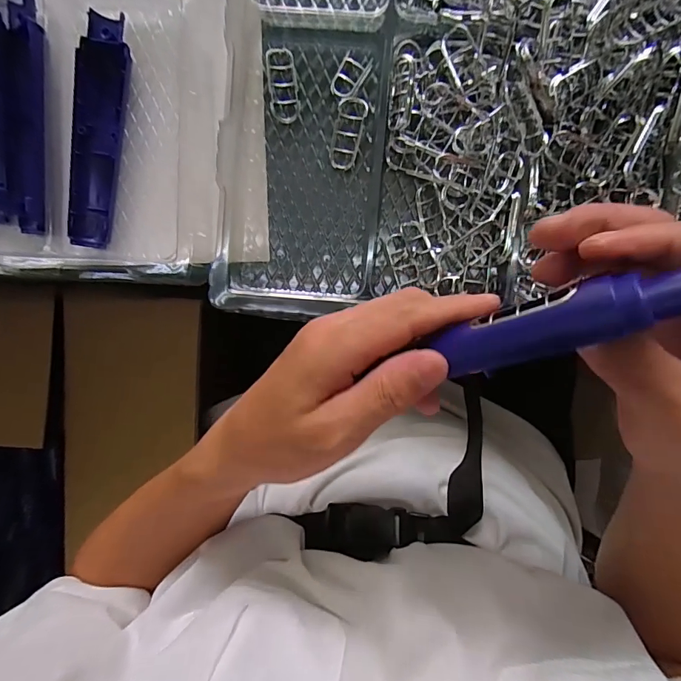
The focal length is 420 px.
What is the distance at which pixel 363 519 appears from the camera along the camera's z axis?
0.307 meters

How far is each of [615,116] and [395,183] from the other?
155mm

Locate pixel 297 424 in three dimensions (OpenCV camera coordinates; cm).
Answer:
(-2.0, 4.0, 20.1)

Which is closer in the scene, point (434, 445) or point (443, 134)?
point (443, 134)

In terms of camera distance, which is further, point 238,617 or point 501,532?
point 501,532

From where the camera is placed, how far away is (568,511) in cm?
41.2

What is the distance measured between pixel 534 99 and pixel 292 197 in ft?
0.610

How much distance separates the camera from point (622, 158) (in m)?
0.303

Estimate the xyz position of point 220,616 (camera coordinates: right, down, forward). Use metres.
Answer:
(-0.068, 0.156, 0.241)

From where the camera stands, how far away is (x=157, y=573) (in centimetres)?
30.6

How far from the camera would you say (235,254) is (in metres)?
0.331

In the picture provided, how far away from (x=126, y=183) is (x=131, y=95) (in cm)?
6.8

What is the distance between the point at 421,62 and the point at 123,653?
0.434 metres

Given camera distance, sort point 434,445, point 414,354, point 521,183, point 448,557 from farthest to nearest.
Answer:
point 434,445 > point 521,183 > point 448,557 > point 414,354

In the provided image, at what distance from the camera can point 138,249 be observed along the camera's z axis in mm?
345

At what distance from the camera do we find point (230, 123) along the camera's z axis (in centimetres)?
31.5

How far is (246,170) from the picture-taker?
0.328m

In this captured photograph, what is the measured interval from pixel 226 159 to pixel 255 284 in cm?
9.5

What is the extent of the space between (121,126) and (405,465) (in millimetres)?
350

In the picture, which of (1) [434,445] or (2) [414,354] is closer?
(2) [414,354]

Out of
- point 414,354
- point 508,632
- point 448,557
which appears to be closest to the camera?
point 414,354

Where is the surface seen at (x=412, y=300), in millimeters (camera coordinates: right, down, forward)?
(37, -21, 217)

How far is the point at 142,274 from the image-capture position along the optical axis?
318mm
